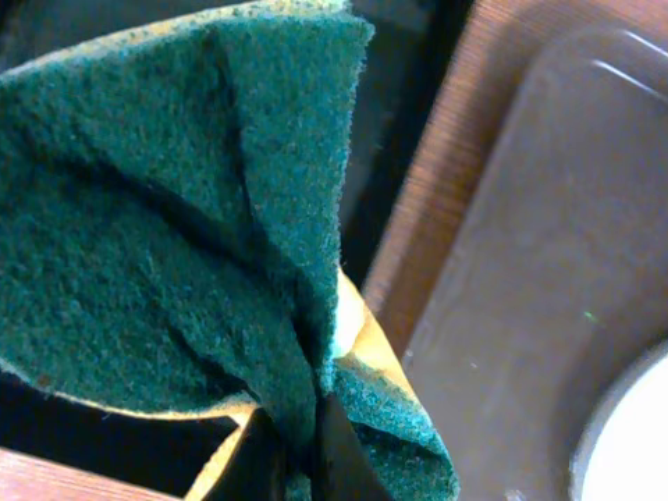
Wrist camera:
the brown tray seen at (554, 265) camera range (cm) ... 25
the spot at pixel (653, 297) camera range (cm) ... 27
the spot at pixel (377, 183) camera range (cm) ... 22
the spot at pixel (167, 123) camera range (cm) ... 8
